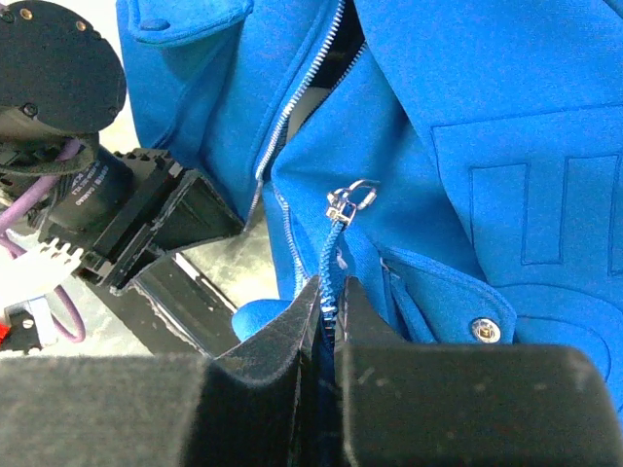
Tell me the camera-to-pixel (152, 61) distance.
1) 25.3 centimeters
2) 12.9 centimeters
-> 1) 25.3 centimeters
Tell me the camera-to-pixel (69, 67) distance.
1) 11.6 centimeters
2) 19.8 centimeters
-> 2) 19.8 centimeters
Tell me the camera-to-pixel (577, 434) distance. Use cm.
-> 2.8 centimeters
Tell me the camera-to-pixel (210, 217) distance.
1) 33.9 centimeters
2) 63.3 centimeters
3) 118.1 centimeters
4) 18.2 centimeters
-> 1) 33.9 centimeters
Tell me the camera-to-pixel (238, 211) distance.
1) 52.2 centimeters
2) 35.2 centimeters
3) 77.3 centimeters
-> 2) 35.2 centimeters
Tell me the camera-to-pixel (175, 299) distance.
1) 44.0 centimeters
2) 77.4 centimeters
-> 1) 44.0 centimeters
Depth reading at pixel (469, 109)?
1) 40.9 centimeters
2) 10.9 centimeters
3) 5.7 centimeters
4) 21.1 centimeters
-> 4) 21.1 centimeters
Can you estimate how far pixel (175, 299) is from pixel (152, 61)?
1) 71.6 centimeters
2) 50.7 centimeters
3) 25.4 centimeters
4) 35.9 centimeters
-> 3) 25.4 centimeters
